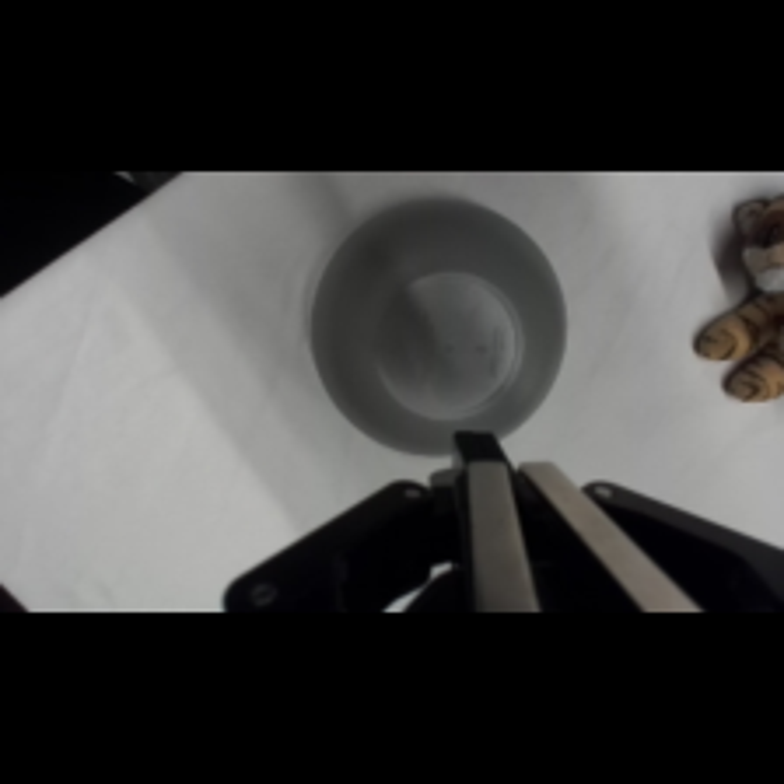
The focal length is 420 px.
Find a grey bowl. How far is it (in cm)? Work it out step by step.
Location: (435, 320)
Endpoints: (316, 363), (559, 287)
Size in the image = sqrt((559 - 316)**2 + (363 - 287)**2) = 255 px
Actual size ~ 15.8 cm
Distance from the camera = focal length * actual size / size in the image = 420 * 15.8 / 255 = 26.0 cm
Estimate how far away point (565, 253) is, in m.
0.287
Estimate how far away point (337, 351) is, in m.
0.251
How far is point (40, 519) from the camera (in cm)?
32.9
